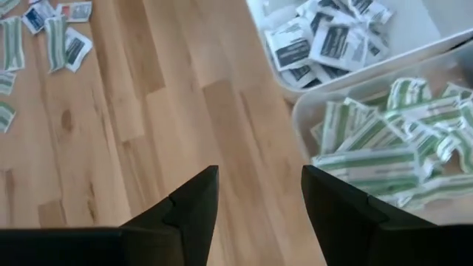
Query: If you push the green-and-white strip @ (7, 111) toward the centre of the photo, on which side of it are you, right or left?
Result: left
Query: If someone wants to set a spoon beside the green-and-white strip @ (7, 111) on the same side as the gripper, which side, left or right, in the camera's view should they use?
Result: right
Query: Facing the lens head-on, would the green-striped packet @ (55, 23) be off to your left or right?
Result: right
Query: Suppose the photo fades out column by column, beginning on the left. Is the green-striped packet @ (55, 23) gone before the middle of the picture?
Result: yes
